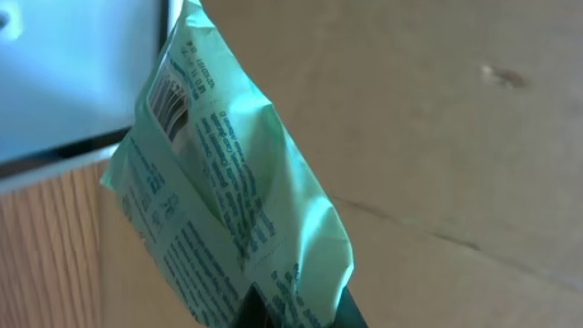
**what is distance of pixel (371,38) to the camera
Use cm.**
~21.1 centimeters

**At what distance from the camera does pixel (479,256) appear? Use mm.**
~243 millimeters

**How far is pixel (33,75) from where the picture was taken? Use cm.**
~12.7 centimeters

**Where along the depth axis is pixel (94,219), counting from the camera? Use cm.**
~29.9 centimeters

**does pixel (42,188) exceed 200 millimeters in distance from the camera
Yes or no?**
yes

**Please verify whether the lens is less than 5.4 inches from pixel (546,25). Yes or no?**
no

